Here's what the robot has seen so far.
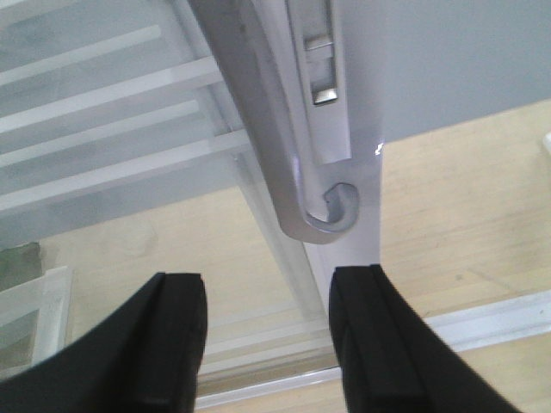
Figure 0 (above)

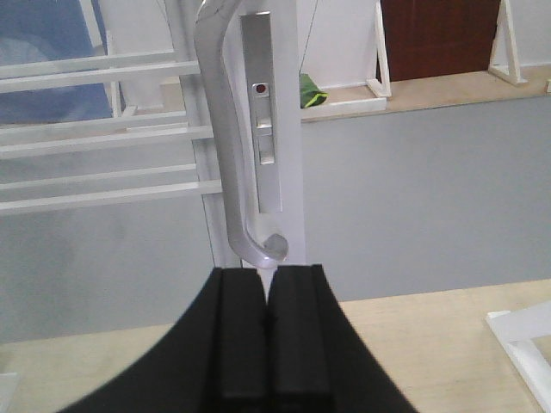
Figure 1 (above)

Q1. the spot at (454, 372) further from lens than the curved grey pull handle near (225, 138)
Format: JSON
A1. {"result": true}

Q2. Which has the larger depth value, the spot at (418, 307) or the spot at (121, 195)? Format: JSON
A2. {"result": "spot at (418, 307)"}

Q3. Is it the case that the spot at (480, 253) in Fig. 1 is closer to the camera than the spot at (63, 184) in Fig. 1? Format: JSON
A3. {"result": false}

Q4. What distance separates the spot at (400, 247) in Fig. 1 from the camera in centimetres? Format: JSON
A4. {"result_cm": 160.0}

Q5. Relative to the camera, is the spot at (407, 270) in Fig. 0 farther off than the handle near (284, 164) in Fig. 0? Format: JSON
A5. {"result": true}

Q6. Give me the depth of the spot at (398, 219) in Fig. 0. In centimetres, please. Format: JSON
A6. {"result_cm": 114.9}

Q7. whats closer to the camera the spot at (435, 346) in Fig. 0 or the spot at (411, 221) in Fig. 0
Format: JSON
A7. {"result": "spot at (435, 346) in Fig. 0"}

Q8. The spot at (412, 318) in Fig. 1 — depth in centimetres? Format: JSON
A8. {"result_cm": 130.9}

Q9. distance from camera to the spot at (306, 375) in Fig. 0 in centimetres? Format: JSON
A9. {"result_cm": 96.8}

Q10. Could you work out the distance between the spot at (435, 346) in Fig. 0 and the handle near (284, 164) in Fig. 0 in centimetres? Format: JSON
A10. {"result_cm": 17.7}

